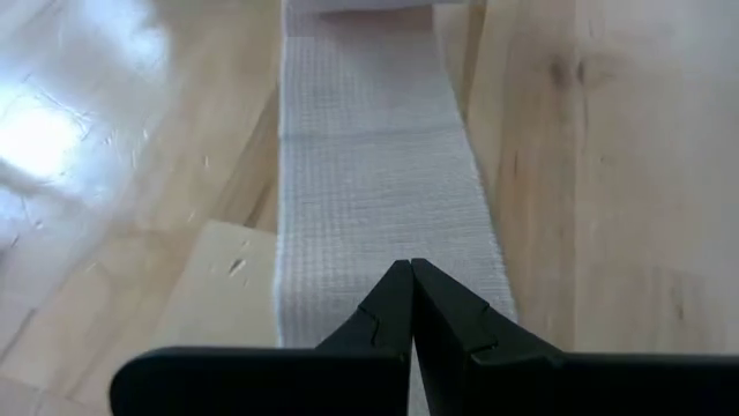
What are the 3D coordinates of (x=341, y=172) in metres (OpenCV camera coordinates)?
(-0.012, -0.015, 0.150)

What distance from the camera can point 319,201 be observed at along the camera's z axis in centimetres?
14.4

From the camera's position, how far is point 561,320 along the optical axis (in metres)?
0.120

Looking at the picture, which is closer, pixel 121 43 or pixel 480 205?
pixel 480 205

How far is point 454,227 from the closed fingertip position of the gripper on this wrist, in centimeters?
3.6

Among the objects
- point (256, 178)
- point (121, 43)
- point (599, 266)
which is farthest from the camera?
point (121, 43)

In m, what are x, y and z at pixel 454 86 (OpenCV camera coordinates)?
(0.037, -0.057, 0.171)

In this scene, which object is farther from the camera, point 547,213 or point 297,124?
point 297,124

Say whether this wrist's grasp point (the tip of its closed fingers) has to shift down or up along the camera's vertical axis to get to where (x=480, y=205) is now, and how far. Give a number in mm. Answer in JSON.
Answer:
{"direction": "up", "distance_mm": 21}

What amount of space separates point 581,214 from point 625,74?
0.081 metres

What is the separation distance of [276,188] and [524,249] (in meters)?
0.096

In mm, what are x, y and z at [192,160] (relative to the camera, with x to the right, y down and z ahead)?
(-76, -22, 158)

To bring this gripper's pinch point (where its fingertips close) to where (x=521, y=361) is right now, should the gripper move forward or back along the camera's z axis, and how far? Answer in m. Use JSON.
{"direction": "back", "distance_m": 0.066}

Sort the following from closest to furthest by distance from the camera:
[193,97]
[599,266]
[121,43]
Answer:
1. [599,266]
2. [193,97]
3. [121,43]

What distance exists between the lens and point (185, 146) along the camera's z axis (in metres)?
0.161

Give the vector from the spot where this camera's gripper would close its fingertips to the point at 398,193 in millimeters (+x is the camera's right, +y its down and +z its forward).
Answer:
(0, -26, 35)

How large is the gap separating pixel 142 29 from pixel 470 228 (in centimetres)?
20.2

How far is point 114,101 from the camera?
176mm

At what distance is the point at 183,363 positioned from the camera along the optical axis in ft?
0.112

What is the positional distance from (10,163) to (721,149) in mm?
297

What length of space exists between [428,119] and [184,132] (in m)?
0.108

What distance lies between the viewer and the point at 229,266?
0.134 metres

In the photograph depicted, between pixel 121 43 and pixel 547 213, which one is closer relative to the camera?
pixel 547 213

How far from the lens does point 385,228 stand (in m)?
0.137

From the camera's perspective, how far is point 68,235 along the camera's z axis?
143mm

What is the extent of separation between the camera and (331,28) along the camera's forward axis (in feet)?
0.627

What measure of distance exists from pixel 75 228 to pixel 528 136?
0.185m
